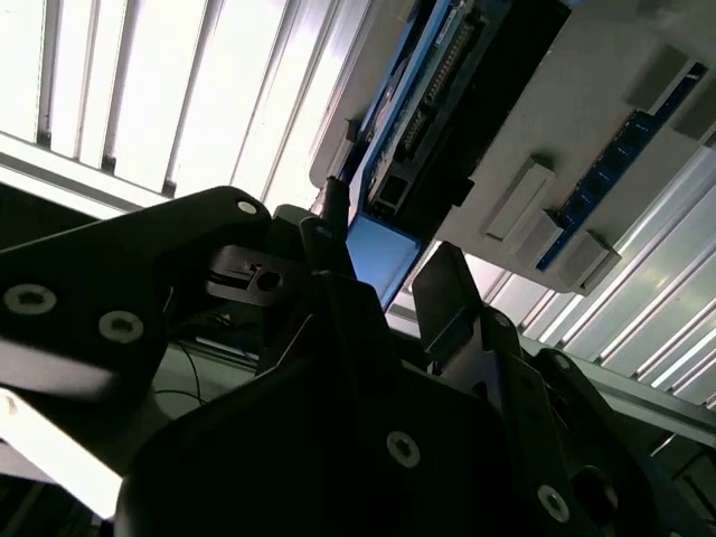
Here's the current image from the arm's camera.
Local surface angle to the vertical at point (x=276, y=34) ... 90 degrees
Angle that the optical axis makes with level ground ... 57 degrees
